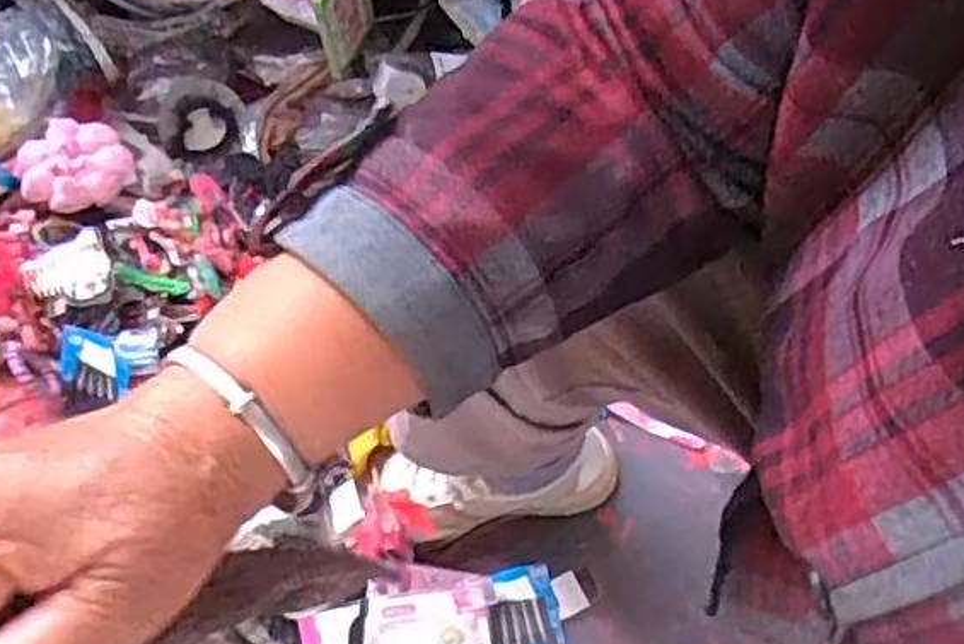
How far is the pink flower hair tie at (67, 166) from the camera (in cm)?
91.9
